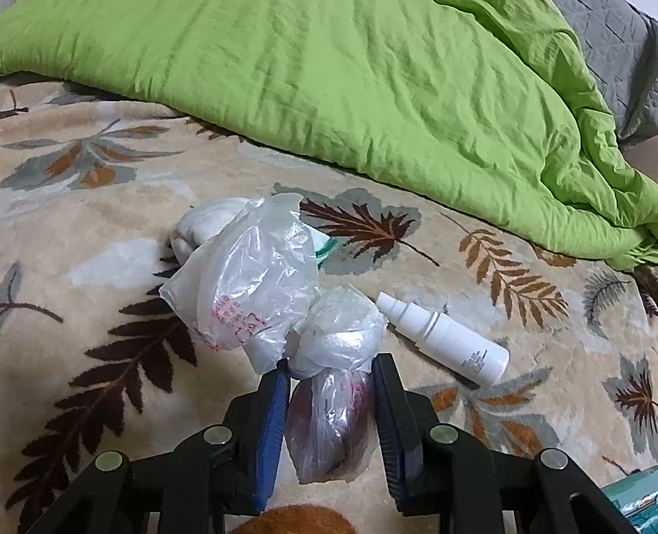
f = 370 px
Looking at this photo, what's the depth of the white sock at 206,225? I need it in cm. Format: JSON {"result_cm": 18}
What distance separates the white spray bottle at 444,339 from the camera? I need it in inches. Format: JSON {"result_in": 9}
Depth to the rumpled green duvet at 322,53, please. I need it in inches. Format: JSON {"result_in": 15}
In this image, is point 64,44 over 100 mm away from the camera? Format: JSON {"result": true}
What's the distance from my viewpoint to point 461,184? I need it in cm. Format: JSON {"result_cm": 40}
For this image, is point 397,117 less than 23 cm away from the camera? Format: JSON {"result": false}
